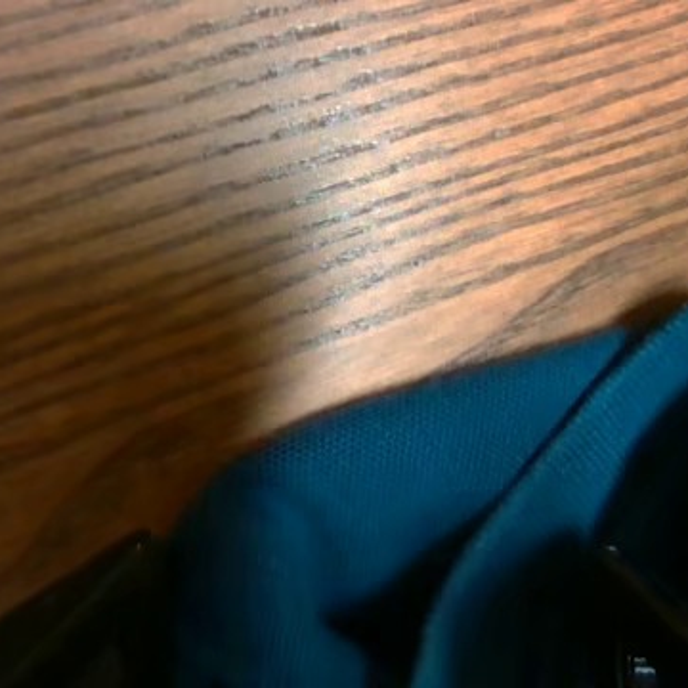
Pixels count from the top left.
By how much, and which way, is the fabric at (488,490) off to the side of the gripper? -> right: 0.019m
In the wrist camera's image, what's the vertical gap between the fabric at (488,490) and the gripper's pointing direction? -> up: 0.004m
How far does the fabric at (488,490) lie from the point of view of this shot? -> 0.106m
